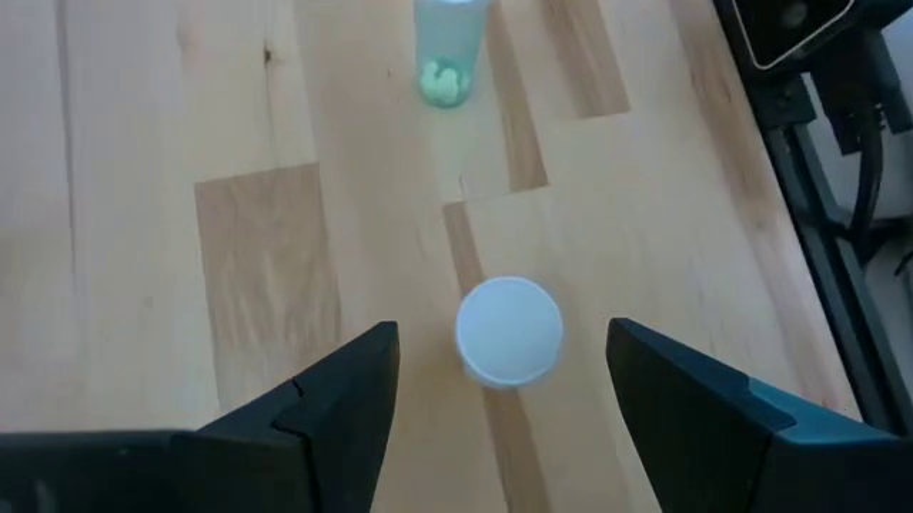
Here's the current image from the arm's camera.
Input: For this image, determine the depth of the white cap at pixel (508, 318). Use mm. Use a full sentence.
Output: From the lens, the white cap at pixel (508, 318) is about 114 millimeters away.
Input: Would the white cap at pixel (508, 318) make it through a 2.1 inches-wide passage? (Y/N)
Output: Y
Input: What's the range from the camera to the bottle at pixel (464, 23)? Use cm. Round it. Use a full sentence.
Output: The distance from the camera to the bottle at pixel (464, 23) is 14 centimeters.
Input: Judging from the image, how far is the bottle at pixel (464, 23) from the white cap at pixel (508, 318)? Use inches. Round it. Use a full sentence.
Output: The white cap at pixel (508, 318) lies at a distance from the bottle at pixel (464, 23) of about 4 inches.
